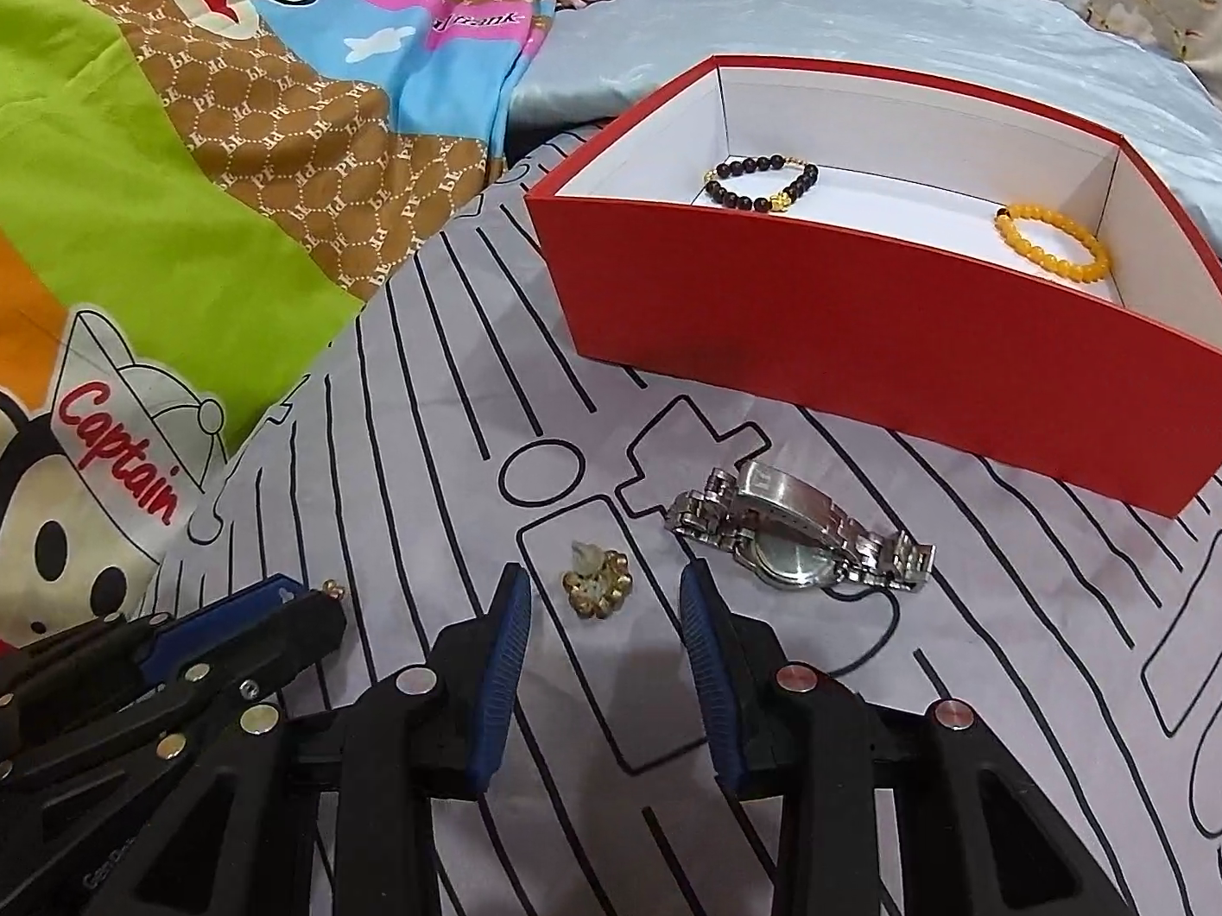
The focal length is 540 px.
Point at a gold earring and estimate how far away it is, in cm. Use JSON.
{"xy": [597, 589], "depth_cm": 13.4}
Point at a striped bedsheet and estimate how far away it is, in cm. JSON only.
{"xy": [448, 403], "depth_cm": 18.9}
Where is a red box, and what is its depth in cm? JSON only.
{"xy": [906, 351], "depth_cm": 12.0}
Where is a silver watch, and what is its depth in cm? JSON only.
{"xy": [802, 537], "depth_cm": 13.0}
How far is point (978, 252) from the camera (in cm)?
18.4
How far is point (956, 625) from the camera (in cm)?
10.8
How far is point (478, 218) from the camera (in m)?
0.28
